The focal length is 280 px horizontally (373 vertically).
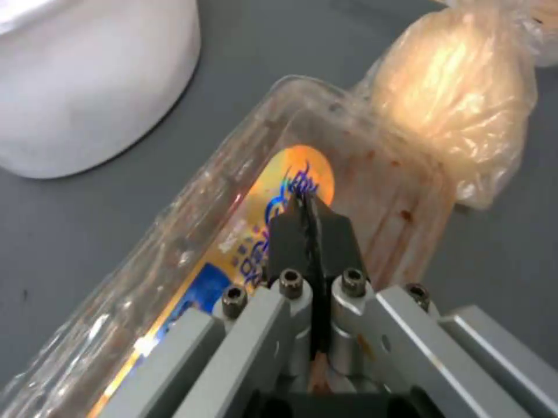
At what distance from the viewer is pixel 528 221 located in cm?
14.0

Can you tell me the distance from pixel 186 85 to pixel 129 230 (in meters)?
0.100

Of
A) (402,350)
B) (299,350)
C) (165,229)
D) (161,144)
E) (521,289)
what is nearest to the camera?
(402,350)

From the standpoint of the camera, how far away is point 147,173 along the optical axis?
197mm

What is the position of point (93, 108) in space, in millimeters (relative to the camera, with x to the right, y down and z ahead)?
(-114, -46, 172)

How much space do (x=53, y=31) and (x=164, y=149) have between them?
0.081 meters

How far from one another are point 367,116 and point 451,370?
0.117 meters

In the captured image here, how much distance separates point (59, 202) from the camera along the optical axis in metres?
0.201

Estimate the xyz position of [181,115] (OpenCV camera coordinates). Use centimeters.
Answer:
(-7.5, -5.4, 21.6)

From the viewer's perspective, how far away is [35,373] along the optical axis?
0.478 ft

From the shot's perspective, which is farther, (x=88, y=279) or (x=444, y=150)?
(x=88, y=279)

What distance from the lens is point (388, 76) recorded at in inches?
5.83

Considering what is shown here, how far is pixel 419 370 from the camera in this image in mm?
67

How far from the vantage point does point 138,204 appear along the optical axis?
187 mm

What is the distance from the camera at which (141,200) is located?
18.8cm

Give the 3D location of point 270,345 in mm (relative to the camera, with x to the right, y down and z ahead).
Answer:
(-2, 27, 74)

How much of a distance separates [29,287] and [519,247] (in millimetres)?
275

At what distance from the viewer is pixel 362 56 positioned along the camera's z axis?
8.32 inches

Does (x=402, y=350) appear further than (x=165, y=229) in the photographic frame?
No

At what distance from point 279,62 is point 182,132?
8.6 centimetres

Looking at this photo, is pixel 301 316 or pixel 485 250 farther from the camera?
pixel 485 250

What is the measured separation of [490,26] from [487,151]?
0.044m

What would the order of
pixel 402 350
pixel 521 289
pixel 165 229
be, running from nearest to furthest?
pixel 402 350, pixel 521 289, pixel 165 229
